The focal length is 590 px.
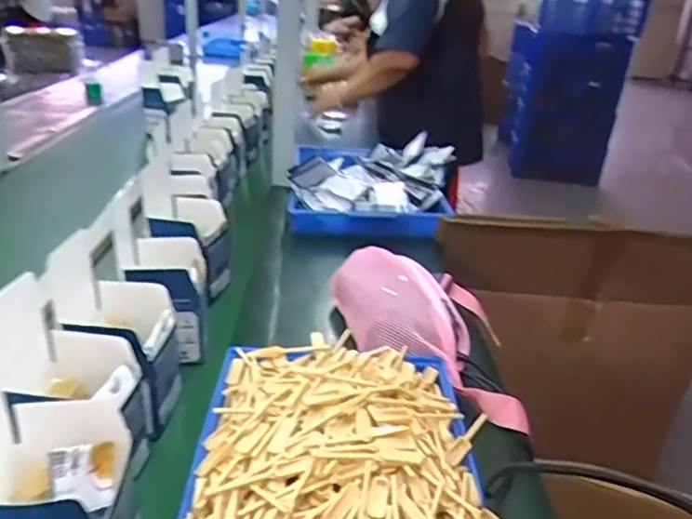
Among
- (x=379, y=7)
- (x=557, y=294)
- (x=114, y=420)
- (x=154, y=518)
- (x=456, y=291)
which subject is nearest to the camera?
(x=114, y=420)

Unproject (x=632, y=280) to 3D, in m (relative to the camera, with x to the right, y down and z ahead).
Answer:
(0.528, 0.039, 1.086)

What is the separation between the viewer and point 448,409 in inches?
21.47

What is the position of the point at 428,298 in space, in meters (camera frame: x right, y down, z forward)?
(0.099, 0.047, 0.709)

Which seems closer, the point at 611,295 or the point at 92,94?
the point at 611,295

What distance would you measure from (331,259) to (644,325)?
0.664 metres

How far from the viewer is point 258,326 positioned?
2.520 feet

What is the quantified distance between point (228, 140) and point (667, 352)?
1.018m

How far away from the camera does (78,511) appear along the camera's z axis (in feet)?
1.161

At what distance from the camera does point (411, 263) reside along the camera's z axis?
0.763m

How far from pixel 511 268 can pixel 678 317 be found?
388mm

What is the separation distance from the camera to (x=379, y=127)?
188.7 centimetres

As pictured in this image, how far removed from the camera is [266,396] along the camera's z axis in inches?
21.62

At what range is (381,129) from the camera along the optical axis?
186.2 cm

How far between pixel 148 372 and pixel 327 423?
171mm

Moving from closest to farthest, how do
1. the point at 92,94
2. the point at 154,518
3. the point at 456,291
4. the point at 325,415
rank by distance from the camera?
the point at 325,415 < the point at 154,518 < the point at 456,291 < the point at 92,94

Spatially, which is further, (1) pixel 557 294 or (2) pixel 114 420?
(1) pixel 557 294

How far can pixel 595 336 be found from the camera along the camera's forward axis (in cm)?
113.6

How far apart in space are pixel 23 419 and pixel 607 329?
1.039 m

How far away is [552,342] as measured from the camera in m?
1.113

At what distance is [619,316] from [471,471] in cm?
78.2

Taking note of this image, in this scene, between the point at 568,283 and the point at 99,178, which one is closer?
the point at 568,283

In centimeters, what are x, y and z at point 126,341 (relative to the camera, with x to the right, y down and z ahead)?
(-18.8, 7.0, 50.3)
